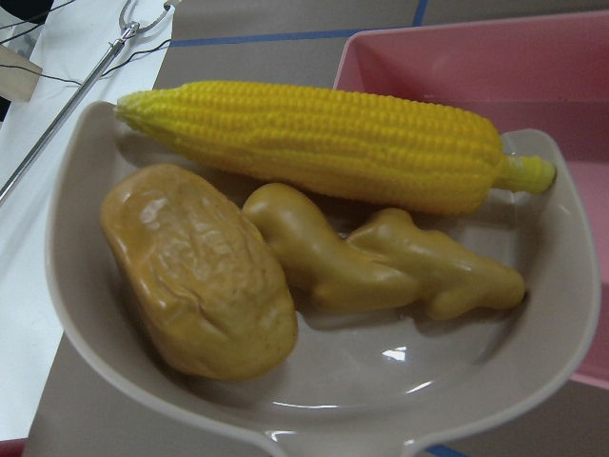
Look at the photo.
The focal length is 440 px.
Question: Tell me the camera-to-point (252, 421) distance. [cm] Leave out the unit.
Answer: 16.0

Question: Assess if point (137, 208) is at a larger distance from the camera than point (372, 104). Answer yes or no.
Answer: No.

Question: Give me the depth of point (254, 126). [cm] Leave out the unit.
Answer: 18.3

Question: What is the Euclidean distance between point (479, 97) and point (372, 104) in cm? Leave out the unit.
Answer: 28.2

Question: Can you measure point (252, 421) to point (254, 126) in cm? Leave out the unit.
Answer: 11.4

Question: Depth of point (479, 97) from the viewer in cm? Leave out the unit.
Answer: 41.9

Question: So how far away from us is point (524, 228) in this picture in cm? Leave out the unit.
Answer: 20.7

